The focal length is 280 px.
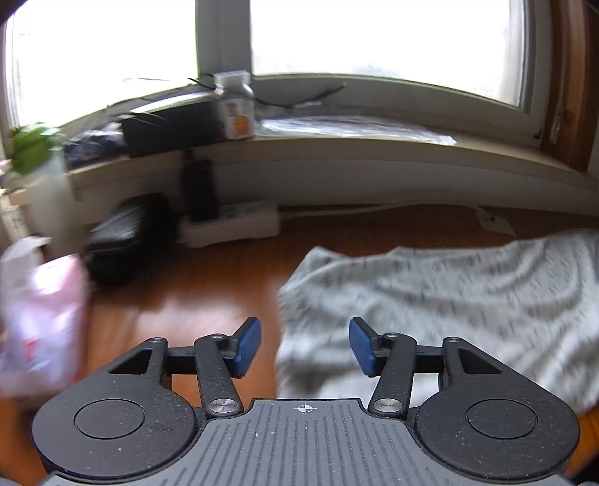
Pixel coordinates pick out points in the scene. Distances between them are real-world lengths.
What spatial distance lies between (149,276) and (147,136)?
0.170 m

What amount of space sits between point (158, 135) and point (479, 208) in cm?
47.1

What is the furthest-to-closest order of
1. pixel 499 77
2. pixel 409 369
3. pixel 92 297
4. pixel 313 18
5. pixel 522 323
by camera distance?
pixel 499 77
pixel 313 18
pixel 92 297
pixel 522 323
pixel 409 369

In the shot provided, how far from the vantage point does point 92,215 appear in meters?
0.339

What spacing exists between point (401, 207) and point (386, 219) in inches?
1.82

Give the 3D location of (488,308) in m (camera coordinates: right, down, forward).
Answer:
(0.181, 0.055, 0.231)

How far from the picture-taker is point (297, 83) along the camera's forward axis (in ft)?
1.218

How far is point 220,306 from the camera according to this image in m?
0.254

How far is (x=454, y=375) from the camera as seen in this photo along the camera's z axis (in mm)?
68

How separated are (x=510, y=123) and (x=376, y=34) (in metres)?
0.328

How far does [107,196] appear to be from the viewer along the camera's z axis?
328 mm

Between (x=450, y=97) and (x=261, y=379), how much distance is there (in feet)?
1.698

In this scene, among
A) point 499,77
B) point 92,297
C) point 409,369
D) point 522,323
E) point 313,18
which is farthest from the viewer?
point 499,77

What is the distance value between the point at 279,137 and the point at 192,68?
26.1 cm

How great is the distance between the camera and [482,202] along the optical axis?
0.420 m

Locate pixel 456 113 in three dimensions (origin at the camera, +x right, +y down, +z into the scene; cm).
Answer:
(27.6, -25.8, 41.2)

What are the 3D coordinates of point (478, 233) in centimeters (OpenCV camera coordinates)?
(25.4, -3.1, 35.6)

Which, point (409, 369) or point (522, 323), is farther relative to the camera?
point (522, 323)

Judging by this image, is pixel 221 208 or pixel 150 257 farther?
pixel 221 208

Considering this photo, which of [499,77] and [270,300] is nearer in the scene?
[270,300]

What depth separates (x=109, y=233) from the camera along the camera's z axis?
258 millimetres

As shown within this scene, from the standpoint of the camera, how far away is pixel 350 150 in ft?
1.058

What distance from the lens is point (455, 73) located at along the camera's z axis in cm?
38.7
